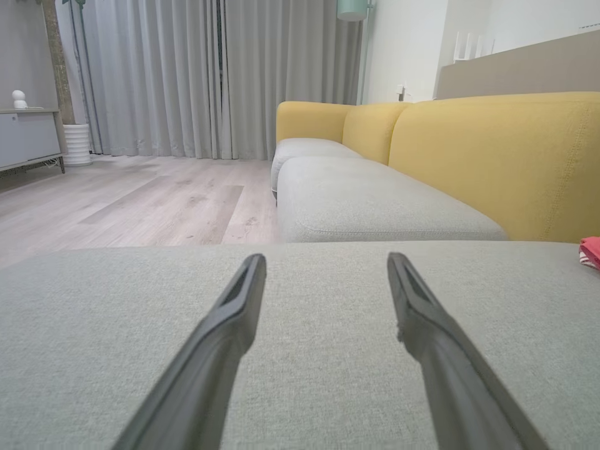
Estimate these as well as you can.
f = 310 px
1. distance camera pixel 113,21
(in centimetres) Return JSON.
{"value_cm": 320.2}
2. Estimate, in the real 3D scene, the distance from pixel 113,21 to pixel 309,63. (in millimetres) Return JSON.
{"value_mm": 2023}
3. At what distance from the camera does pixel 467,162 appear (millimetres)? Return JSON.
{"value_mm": 967}
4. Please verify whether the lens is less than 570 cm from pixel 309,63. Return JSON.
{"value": true}
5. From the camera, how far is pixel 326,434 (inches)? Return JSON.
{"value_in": 7.5}
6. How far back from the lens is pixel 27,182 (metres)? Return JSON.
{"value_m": 2.302}
